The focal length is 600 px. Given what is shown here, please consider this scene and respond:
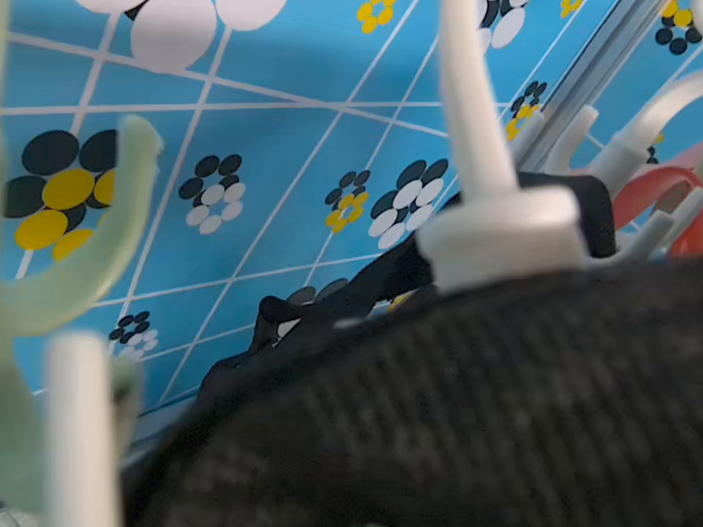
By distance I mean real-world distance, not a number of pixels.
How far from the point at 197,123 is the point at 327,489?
0.37 metres

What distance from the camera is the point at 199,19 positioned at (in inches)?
13.55

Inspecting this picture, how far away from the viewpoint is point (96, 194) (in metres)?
0.39

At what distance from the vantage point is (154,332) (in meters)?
0.56

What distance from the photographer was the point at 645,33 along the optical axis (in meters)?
0.68

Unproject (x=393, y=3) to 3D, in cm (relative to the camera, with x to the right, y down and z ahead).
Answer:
(3.1, -18.6, 44.2)

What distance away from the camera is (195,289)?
552mm

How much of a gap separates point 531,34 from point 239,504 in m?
0.61

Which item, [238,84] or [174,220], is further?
[174,220]

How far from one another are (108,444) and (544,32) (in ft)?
2.08

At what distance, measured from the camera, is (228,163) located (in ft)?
1.50

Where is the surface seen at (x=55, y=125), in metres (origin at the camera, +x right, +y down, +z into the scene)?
(-0.175, -0.077, 0.335)

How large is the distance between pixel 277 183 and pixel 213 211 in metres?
0.06

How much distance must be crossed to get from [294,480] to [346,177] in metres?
0.52

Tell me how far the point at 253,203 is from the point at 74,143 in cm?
18.3

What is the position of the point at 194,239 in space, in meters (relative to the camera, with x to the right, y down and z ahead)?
(-0.132, -0.021, 0.497)

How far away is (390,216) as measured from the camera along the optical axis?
699 millimetres

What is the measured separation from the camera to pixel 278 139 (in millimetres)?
471

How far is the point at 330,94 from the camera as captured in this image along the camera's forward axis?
1.545 feet
